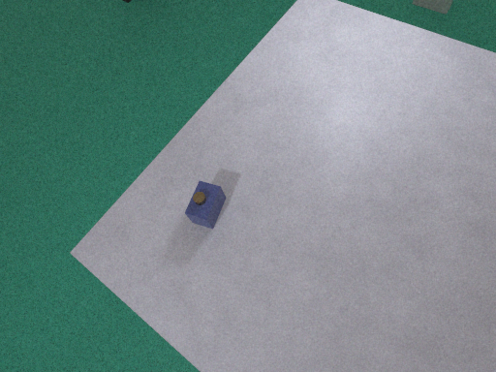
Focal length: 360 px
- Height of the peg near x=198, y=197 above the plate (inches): 0.4 in
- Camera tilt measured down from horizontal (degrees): 63°
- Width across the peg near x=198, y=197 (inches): 0.8 in
